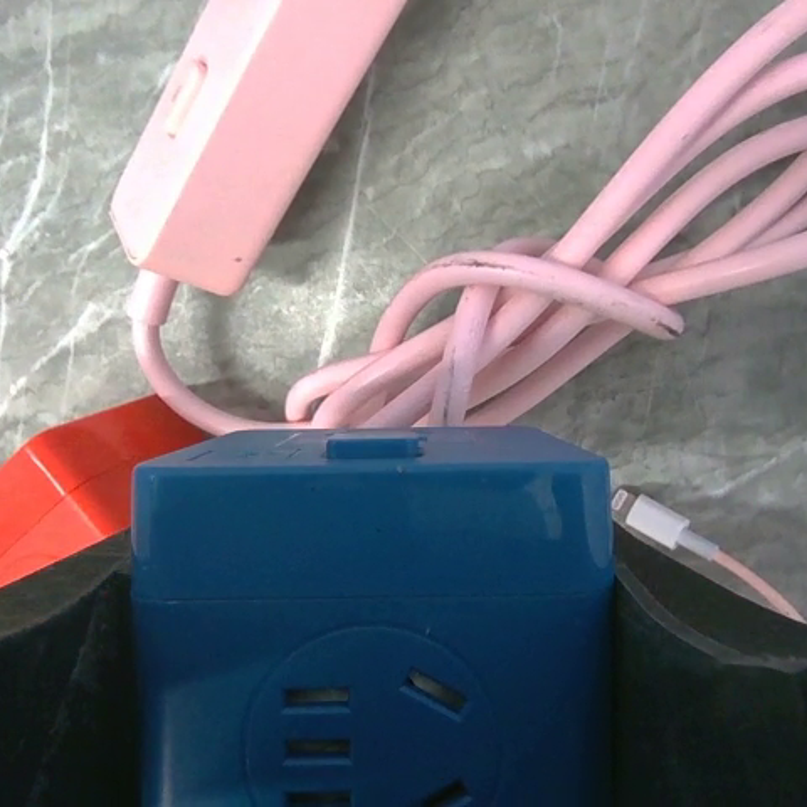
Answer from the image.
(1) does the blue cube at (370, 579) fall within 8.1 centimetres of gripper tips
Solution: Yep.
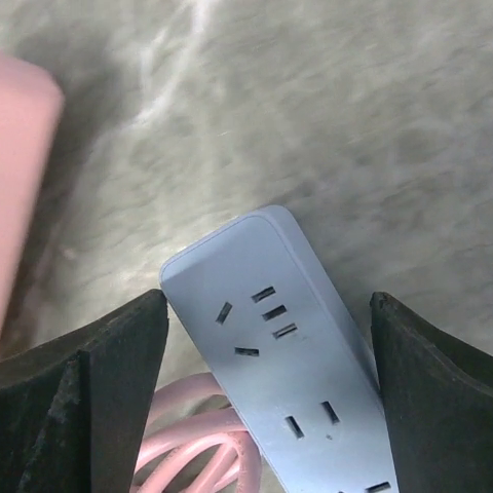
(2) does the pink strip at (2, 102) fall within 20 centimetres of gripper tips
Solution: Yep.
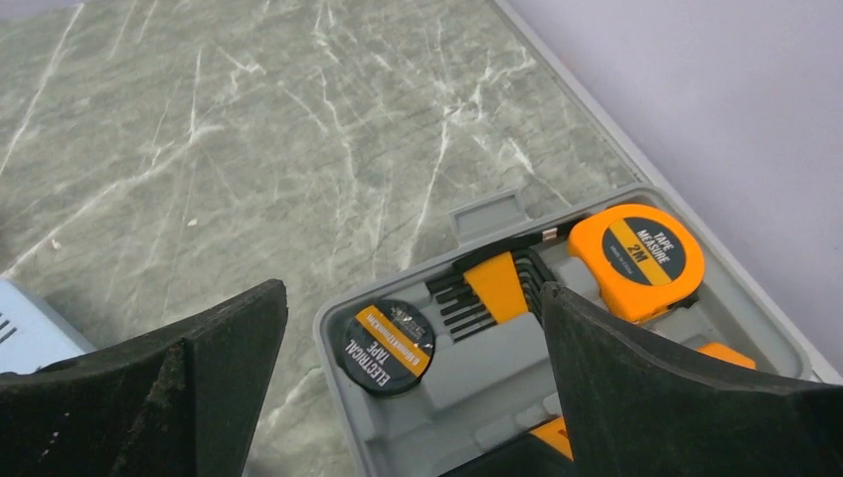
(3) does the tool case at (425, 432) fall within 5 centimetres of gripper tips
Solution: Nope.
